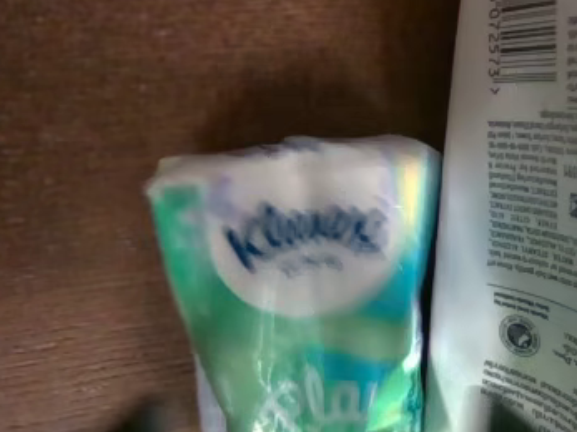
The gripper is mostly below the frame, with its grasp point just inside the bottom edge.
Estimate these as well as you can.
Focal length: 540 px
1. What left/right and up/down correction puts the green packet at (296, 220) dead ahead of the jaws? Use a full sentence.
Move 4 mm left and 32 mm up to align with the green packet at (296, 220).
2. What is the distance between the camera and the green packet at (296, 220)? Tell me briefly.
Around 93 mm.
